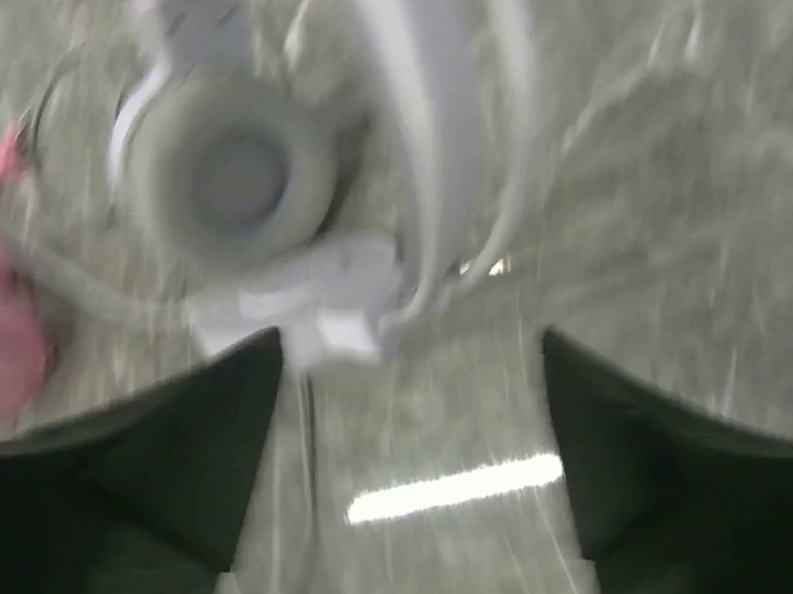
Quick one, camera's view: which side of the earcup at [239, 133] is closer to the gripper, left or right? right
If one arm comes in from the left edge of the photo and another from the right, which arm is nearer to the white headphones at [216, 144], right or left? left
With the camera held level facing north, which way from centre lies the earcup at [239, 133], east or west? west
Which of the image's two halves, left or right, should you print if you want the white headphones at [216, 144] in the print? left
